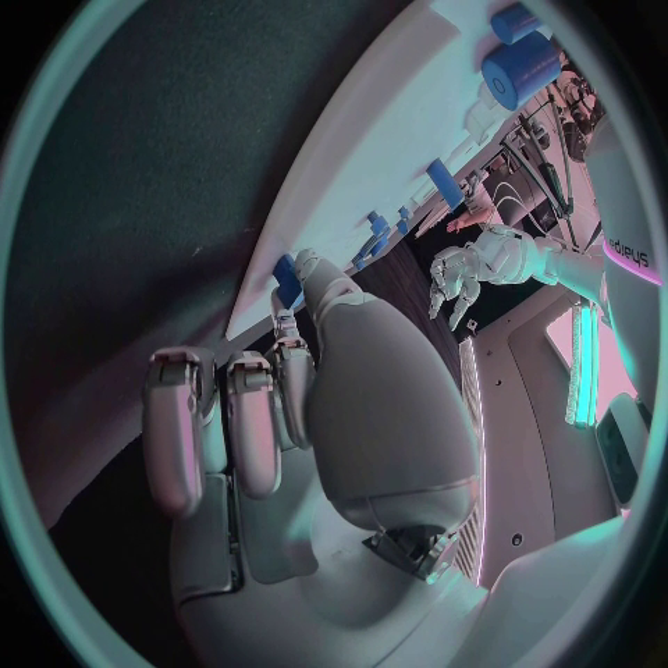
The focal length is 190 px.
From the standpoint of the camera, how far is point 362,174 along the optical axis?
7.5 cm

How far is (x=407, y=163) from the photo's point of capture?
9.3 centimetres

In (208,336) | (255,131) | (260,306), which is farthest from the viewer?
(260,306)

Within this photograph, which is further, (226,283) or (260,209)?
(226,283)

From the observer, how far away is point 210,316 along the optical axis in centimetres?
11.6

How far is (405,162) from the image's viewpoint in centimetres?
9.1

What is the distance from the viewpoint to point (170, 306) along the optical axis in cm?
7.4

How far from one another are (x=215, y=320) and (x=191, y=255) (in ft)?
0.230

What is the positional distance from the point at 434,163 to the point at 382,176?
0.075 meters

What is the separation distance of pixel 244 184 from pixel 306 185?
0.026 meters

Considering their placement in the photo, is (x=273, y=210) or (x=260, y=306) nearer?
(x=273, y=210)

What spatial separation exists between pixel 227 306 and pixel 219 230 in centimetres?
6.8

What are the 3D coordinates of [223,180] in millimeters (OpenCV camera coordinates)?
(-36, -42, 51)

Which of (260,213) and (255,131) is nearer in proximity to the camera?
(255,131)

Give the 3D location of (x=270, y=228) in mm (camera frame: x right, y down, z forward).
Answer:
(-29, -42, 87)

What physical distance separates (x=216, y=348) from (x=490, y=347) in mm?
2774

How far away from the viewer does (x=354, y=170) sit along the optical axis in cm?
6.8

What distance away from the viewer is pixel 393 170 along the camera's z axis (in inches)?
3.58

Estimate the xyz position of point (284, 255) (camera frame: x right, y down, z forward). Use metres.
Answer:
(-0.029, -0.041, 0.117)

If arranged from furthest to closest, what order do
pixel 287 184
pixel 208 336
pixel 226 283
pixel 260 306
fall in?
pixel 260 306
pixel 208 336
pixel 226 283
pixel 287 184

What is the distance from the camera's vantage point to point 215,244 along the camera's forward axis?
7.1cm

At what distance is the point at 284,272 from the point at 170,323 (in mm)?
74

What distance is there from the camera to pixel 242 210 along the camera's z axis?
69 millimetres
